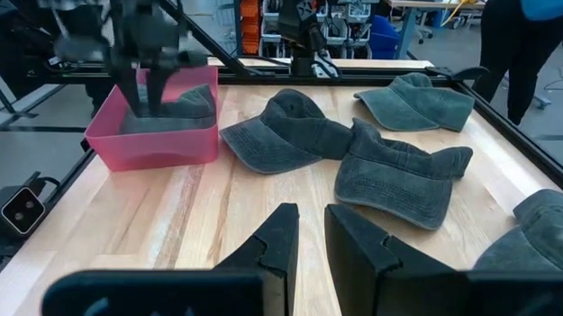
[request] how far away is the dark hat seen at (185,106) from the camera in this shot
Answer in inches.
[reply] 18.5 inches
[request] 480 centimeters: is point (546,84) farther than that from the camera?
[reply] No
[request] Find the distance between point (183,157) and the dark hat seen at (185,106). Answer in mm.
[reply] 87 millimeters
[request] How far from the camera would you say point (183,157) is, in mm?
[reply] 438 millimeters
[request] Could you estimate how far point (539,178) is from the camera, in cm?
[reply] 44.3 centimeters
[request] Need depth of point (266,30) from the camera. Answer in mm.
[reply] 2328 millimeters
